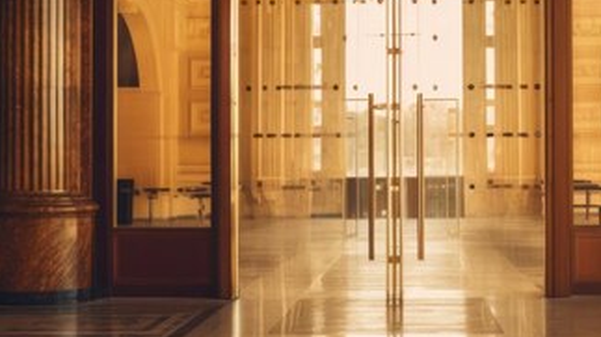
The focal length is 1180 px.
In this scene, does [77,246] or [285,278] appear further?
[285,278]

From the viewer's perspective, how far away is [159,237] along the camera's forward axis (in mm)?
10240

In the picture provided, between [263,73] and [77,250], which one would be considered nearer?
[77,250]

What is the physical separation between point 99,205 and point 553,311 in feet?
12.9

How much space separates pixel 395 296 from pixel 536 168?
230cm

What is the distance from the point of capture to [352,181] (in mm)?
12991

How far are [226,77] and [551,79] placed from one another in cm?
277

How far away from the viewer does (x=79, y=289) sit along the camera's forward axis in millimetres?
9787

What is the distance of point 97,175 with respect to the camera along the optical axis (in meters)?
10.2

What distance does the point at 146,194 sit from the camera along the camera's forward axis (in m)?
10.2

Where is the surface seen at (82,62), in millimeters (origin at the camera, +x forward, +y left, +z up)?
(10116, 1817, 888)

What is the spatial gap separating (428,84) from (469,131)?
2.11ft

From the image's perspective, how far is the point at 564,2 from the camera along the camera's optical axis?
9.96m

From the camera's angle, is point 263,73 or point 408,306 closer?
point 408,306

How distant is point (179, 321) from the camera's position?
8.57 meters

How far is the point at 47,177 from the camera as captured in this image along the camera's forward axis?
964 centimetres

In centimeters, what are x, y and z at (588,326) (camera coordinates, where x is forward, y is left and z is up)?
(796, -198, -109)

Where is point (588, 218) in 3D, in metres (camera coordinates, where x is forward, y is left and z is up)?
(9.96, -2.47, -0.43)

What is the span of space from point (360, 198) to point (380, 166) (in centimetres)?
198

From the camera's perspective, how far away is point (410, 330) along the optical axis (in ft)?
25.8

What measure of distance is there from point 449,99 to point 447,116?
0.20 meters
